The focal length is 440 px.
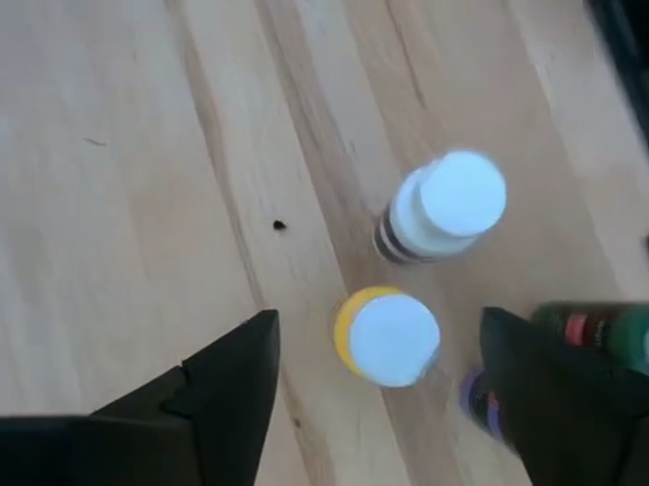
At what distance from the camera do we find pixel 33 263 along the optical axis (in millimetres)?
222

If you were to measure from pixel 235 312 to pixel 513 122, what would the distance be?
0.18 meters

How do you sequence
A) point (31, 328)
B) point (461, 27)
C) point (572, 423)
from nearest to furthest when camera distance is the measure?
1. point (572, 423)
2. point (31, 328)
3. point (461, 27)

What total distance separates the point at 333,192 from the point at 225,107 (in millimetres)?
73

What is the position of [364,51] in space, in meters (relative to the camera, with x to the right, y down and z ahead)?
(0.022, -0.105, 0.241)

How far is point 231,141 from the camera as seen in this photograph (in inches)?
9.17

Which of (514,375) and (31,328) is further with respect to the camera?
(31,328)

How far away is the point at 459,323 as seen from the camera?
22.4 cm

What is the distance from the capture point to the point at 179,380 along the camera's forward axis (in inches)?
2.74

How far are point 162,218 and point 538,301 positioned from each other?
20.1 cm

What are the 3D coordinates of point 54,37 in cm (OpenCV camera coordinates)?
(-14.4, -11.0, 23.7)

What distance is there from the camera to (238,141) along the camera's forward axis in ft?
0.76

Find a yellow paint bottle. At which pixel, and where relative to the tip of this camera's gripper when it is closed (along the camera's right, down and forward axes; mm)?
[384,335], offset (4, 6, 16)

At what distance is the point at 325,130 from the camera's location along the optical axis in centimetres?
23.5

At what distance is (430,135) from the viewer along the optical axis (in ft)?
0.78

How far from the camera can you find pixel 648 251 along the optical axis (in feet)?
0.76

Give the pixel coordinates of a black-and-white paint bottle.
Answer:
[434,209]

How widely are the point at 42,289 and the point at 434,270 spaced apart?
198mm

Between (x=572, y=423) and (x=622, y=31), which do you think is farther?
(x=622, y=31)
